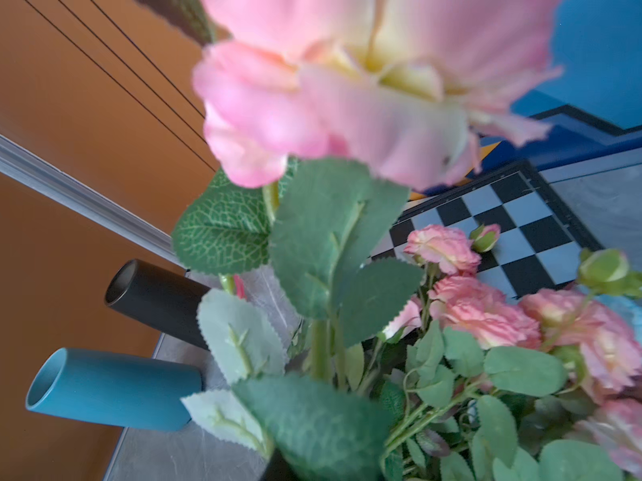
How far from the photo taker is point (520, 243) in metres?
0.306

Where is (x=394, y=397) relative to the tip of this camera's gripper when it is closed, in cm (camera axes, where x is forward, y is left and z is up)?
(16.0, -6.8, -8.9)

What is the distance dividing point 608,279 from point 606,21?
0.239 meters

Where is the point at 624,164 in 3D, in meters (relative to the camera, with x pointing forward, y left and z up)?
(0.329, -0.375, 0.087)

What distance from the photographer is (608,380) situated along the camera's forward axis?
0.178m

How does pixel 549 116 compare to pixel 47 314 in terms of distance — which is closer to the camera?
pixel 549 116

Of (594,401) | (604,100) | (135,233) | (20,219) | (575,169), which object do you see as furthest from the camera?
(135,233)

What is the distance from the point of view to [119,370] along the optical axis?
393mm

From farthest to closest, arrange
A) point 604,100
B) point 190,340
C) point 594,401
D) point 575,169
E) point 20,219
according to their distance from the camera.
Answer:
point 20,219 > point 190,340 > point 575,169 > point 604,100 > point 594,401

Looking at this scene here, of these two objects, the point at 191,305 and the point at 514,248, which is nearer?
the point at 514,248

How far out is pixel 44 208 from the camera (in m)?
0.552

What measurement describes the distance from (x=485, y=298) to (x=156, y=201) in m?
0.640

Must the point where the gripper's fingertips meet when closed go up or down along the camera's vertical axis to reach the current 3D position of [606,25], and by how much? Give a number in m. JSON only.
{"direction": "up", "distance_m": 0.239}

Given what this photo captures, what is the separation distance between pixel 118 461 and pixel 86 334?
0.244m

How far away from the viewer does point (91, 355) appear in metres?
0.379

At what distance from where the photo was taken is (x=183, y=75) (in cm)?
34.9

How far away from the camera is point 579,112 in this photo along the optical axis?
0.318m

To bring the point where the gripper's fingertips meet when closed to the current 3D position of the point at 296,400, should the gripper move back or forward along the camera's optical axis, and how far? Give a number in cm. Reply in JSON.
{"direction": "back", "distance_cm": 3.6}

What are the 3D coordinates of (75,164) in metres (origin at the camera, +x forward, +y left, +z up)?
(0.535, 0.489, 0.141)

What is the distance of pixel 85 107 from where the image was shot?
41.3 cm

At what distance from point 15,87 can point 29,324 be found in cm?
38.9

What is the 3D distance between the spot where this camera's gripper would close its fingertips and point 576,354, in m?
0.196

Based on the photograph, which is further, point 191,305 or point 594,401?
point 191,305

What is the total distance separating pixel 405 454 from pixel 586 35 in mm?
433

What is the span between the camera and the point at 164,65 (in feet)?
1.119

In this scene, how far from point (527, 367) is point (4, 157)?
0.827 m

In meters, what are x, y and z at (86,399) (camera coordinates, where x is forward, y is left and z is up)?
(0.358, 0.307, -0.194)
